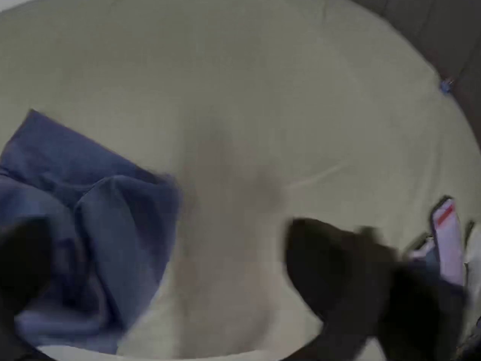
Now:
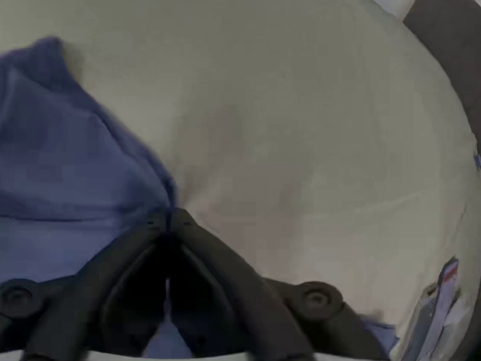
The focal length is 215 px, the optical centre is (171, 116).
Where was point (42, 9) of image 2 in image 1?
out of view
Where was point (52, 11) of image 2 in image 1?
out of view
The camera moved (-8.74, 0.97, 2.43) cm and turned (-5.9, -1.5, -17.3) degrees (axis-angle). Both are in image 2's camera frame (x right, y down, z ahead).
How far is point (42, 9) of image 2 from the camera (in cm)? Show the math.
Same point in image 1: out of view, so can't triangulate
Depth ≈ 22.4 cm
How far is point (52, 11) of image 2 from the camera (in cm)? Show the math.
Same point in image 1: out of view, so can't triangulate
Depth ≈ 22.0 cm
